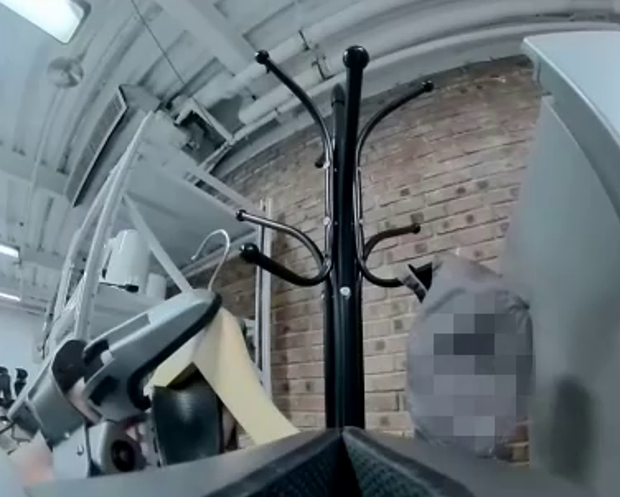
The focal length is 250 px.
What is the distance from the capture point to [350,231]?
0.318m

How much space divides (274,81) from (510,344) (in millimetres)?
1565

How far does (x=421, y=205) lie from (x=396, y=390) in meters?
0.622

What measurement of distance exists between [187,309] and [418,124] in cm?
113.8

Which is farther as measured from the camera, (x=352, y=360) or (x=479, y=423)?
(x=352, y=360)

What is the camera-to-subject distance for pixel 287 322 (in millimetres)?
944

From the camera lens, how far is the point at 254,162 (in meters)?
1.548

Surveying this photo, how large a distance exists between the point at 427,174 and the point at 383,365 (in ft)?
2.277

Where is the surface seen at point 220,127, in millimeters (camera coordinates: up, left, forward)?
(680, 500, 1372)

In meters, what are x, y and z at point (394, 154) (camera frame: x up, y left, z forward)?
(0.391, -0.332, 0.983)

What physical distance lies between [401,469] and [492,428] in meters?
0.165

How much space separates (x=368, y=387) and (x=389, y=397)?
7.7 cm

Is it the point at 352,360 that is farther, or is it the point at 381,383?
the point at 381,383

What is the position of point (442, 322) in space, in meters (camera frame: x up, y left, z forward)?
(-0.059, -0.112, 0.185)

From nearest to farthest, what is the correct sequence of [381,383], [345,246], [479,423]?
[479,423] < [345,246] < [381,383]

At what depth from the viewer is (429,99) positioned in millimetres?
1011

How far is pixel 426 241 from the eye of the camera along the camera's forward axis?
0.767 meters

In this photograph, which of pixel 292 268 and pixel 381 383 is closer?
pixel 381 383

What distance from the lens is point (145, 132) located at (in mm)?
708

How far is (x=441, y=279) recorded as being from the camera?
0.210 metres

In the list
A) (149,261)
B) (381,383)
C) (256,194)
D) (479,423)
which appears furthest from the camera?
(256,194)

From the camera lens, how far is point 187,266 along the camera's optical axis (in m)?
1.393

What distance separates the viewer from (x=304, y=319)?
0.908 meters
